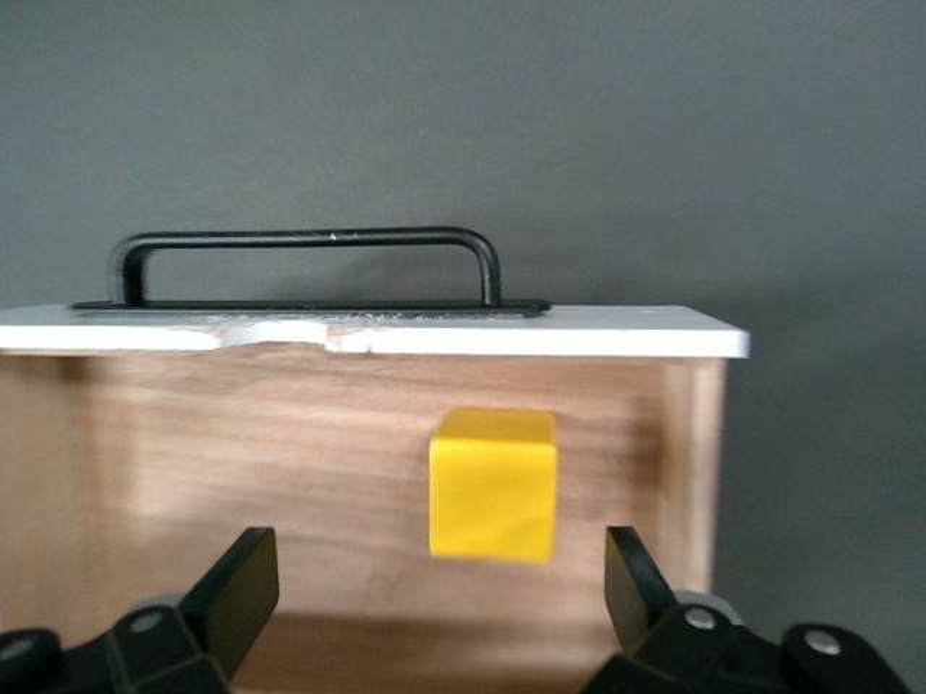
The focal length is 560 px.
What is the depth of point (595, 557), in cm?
26.4
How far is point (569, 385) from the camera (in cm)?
24.9
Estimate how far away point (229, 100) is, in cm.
35.6
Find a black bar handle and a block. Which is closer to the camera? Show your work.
Black bar handle: at (126, 268), depth ≈ 22.3 cm
Block: at (494, 456), depth ≈ 20.1 cm
Comparison: 20.1 < 22.3
Closer to the camera: block
